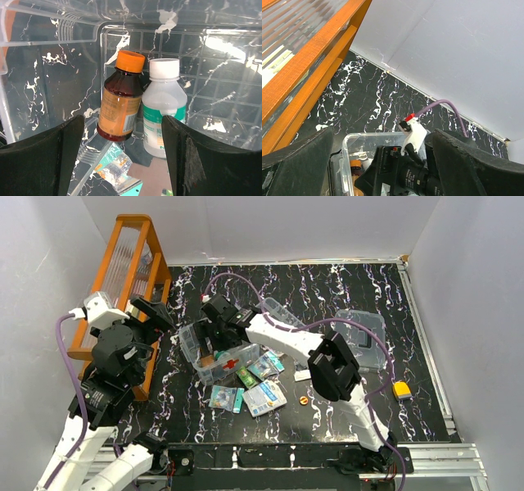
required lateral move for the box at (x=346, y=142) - left
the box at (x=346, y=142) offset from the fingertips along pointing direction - 0.107 metres
